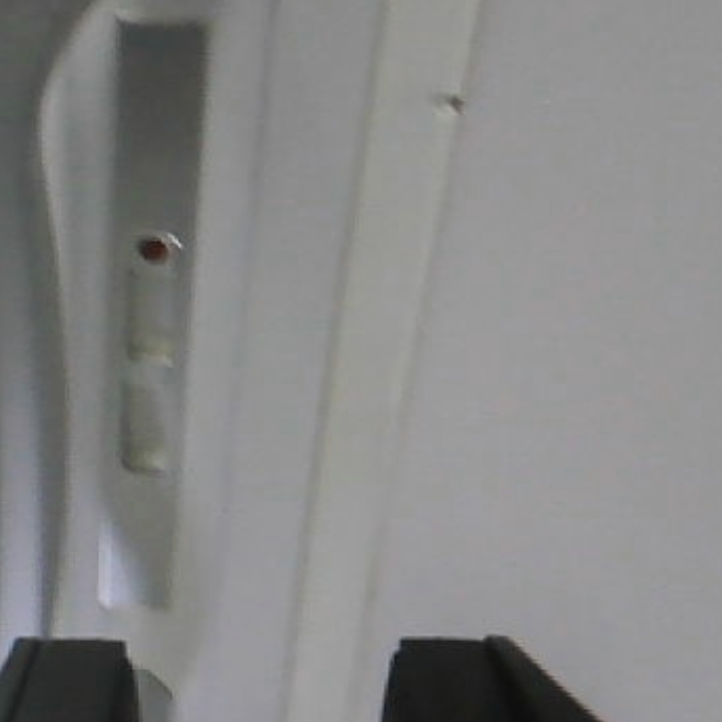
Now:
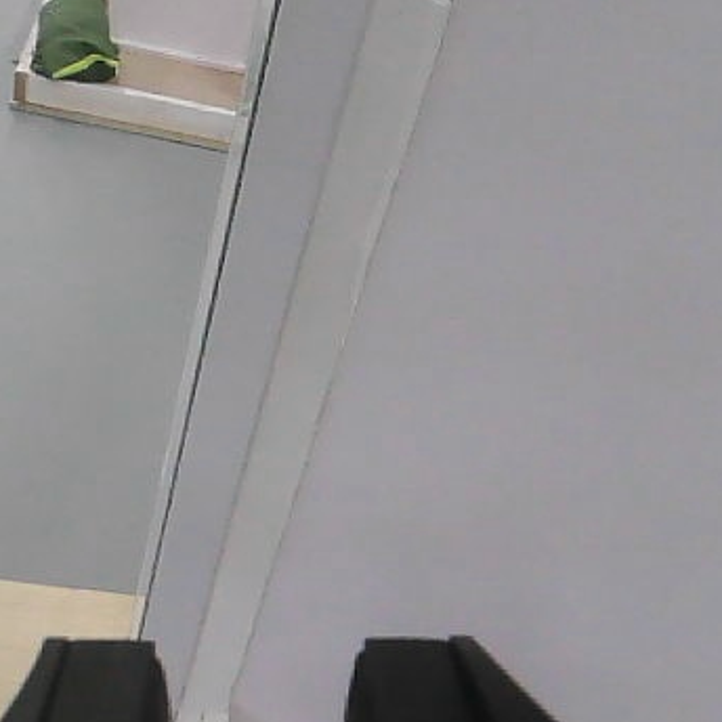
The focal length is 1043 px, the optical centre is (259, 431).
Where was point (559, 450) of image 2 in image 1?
[641, 607]
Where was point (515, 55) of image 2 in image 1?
[539, 167]
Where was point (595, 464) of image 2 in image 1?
[685, 620]
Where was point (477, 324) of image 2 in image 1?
[528, 472]
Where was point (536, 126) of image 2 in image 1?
[572, 244]
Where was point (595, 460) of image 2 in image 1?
[684, 615]
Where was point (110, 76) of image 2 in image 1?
hidden
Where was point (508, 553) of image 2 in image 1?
out of view
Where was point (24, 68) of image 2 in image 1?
hidden
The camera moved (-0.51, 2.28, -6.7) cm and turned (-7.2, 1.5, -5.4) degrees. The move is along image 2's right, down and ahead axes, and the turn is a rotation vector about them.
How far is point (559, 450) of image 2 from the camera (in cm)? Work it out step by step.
Match in image 1: (641, 607)
Lens distortion: small
With the camera's turn undone = (641, 607) rotated by (7.2, -1.5, 5.4) degrees = (593, 506)
Parallax in y = 506 - 450 = 56 px
Pixels from centre = 506 - 431 = 75 px
Depth = (focal length * move down - pixels from centre * move ahead) / parallax = (1043 * 2.28 - 75 * (-6.7)) / 56 = (2378.04 - (-502.5)) / 56 = 2880.54 / 56 = 51.4 cm
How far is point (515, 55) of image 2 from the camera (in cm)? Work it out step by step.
Match in image 1: (539, 167)
Lens distortion: small
With the camera's turn undone = (539, 167) rotated by (7.2, -1.5, 5.4) degrees = (551, 53)
Parallax in x = 551 - 515 = 36 px
Pixels from centre = 551 - 259 = 292 px
Depth = (focal length * move right - pixels from centre * move ahead) / parallax = (1043 * (-0.51) - 292 * (-6.7)) / 36 = (-531.93 - (-1956.4)) / 36 = 1424.47 / 36 = 39.6 cm
